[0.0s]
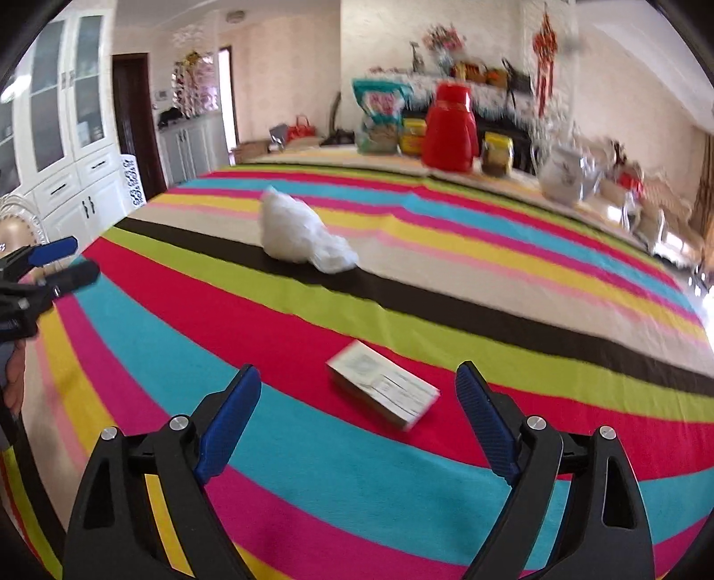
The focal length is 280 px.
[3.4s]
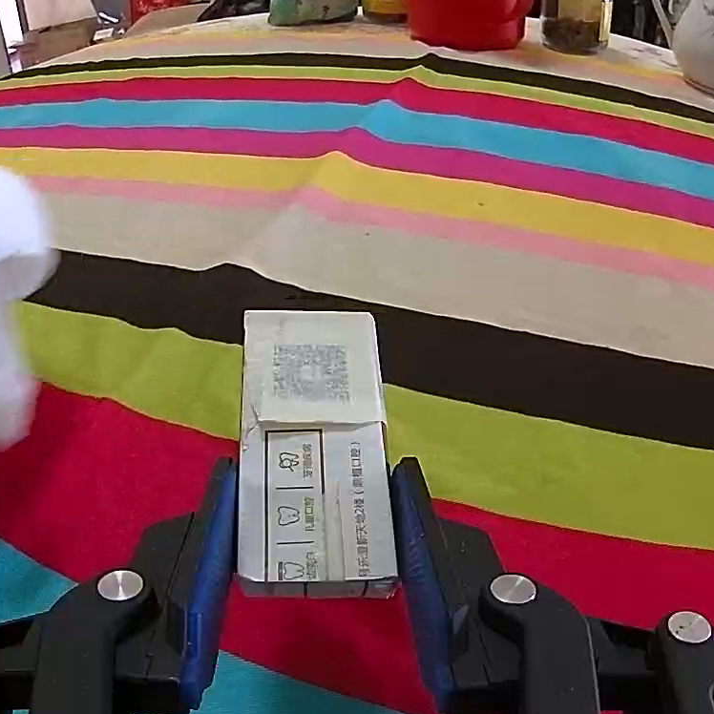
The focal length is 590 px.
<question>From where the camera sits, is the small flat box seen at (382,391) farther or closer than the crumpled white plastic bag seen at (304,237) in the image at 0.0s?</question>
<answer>Closer.</answer>
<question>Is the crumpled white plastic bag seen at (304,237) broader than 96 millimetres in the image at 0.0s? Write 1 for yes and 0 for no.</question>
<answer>0</answer>
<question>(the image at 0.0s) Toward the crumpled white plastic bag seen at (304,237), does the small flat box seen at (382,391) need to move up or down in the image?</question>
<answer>Up.</answer>
